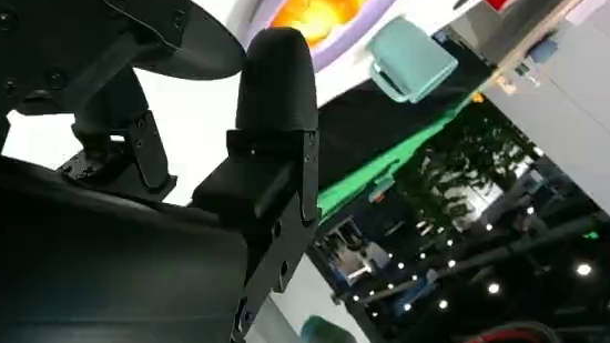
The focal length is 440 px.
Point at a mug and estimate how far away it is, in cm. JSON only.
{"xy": [409, 63], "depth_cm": 54.4}
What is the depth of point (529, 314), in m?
4.016
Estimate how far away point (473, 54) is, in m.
1.196
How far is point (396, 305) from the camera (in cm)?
470.1
